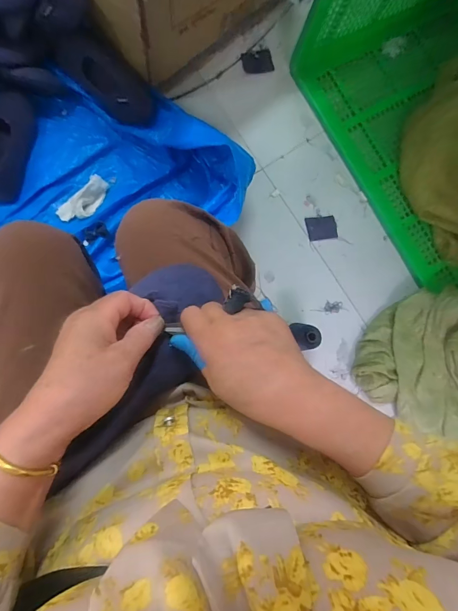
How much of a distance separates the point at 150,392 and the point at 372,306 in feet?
2.41

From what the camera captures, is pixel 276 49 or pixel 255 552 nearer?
pixel 255 552

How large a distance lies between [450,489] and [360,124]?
0.96 m

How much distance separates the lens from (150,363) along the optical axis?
1.053 ft

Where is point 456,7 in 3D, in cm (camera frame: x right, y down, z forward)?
(65.3, -85.4, 101.2)

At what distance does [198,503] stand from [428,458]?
17.3cm

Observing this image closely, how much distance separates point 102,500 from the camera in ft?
0.94

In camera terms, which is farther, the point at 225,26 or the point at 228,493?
the point at 225,26

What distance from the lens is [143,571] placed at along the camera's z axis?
174 mm

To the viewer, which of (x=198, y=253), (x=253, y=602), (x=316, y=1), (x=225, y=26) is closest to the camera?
(x=253, y=602)

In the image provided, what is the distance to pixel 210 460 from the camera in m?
0.29

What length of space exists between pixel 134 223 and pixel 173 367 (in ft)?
0.55

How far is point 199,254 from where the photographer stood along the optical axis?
385 millimetres

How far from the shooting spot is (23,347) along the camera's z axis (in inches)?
13.56

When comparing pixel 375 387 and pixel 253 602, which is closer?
pixel 253 602

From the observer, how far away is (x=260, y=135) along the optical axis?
93.0 cm

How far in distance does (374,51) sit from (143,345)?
1094mm

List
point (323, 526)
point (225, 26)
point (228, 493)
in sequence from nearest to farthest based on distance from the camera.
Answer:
1. point (323, 526)
2. point (228, 493)
3. point (225, 26)

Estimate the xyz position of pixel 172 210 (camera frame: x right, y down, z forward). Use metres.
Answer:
(-0.064, -0.107, 0.398)

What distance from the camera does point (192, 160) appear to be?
853 mm

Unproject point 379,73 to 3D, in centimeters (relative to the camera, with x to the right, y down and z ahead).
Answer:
(41.1, -63.6, 96.5)

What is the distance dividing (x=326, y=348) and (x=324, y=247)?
0.26 metres

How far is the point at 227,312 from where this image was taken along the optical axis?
30.8 centimetres
